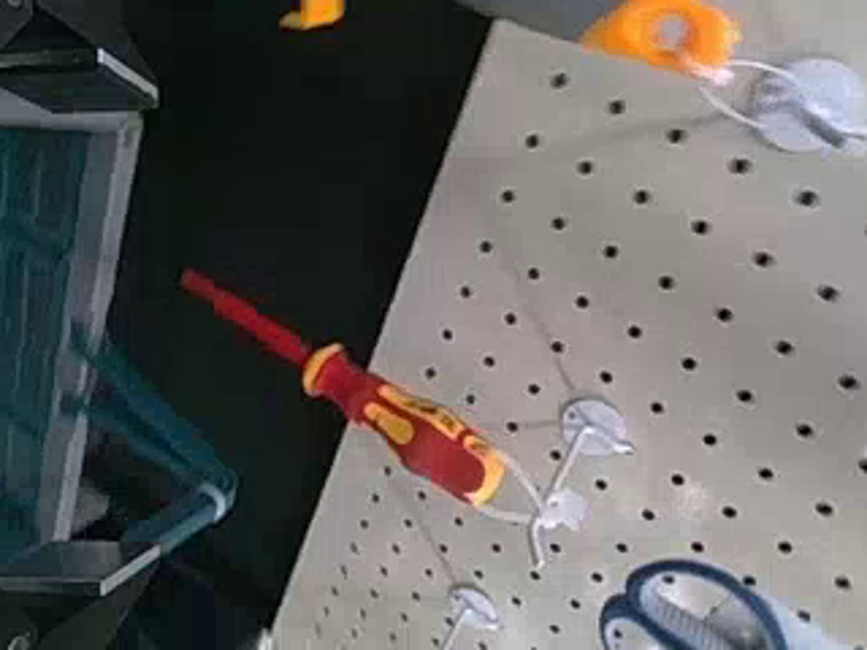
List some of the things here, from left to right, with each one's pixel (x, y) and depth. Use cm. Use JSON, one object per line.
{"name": "red and yellow screwdriver", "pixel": [434, 442], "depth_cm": 24.6}
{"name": "white hook", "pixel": [472, 608], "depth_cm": 39.5}
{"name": "white hook", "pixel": [591, 426], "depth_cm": 30.6}
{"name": "yellow plastic object", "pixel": [635, 28], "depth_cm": 16.1}

